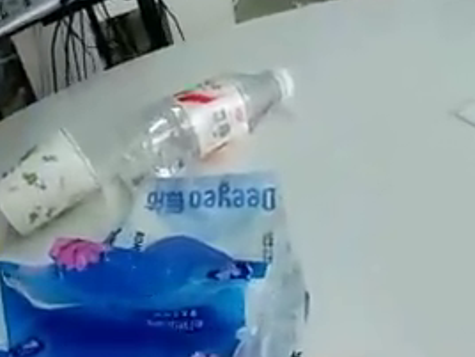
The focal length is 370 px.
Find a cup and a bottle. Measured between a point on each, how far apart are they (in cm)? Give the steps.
Cup: pixel (50, 180), depth ≈ 27.2 cm
Bottle: pixel (204, 118), depth ≈ 29.3 cm
Offset across the image ≈ 13.1 cm
Depth offset = 29.3 − 27.2 = 2.1 cm
Straight-line distance = √(offset across the image² + depth offset²) = √(13.1² + 2.1²) = 13.3 cm
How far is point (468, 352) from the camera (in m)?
0.150
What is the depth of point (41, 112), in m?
0.520
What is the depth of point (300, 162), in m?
0.295
